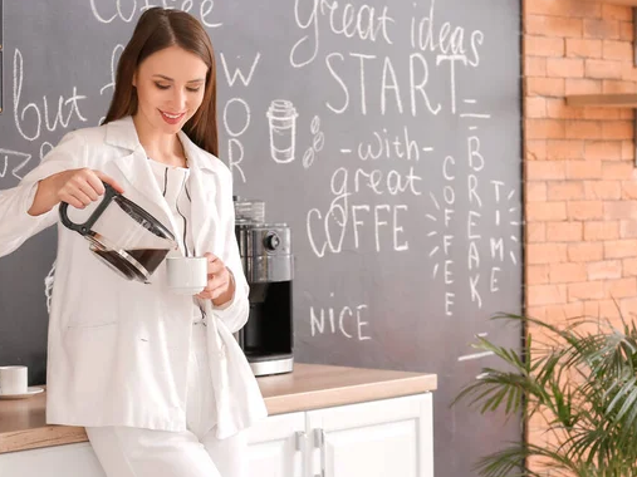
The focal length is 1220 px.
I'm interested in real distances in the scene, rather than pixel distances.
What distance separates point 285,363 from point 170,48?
1094 mm

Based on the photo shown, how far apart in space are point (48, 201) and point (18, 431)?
1.55 feet

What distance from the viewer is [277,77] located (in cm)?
365

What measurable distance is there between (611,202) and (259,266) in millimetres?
1950

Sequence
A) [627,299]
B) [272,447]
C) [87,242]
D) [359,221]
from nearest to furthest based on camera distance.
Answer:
[87,242] < [272,447] < [359,221] < [627,299]

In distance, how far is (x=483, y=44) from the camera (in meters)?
4.24

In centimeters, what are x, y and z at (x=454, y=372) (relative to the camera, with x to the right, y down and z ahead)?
(47, 46, 420)

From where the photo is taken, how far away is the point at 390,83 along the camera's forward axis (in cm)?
396

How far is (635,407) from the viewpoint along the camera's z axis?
11.3 ft

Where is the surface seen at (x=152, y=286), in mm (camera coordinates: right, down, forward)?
(-324, 95, 2384)

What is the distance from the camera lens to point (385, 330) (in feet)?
13.1

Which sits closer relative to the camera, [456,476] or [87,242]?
[87,242]

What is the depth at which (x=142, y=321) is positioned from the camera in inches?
93.3

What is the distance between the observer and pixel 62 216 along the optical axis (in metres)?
2.22

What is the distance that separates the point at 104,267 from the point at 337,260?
5.08 feet

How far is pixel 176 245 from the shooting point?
2.37 meters

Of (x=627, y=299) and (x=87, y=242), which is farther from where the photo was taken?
(x=627, y=299)

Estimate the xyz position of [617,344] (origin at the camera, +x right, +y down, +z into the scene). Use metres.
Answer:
(0.87, 0.31, 3.55)

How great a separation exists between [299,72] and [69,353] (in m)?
1.58

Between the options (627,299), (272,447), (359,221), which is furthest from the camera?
(627,299)

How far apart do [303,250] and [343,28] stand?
2.34ft

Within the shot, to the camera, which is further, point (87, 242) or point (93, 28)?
point (93, 28)

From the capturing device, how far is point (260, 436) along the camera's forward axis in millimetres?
2787
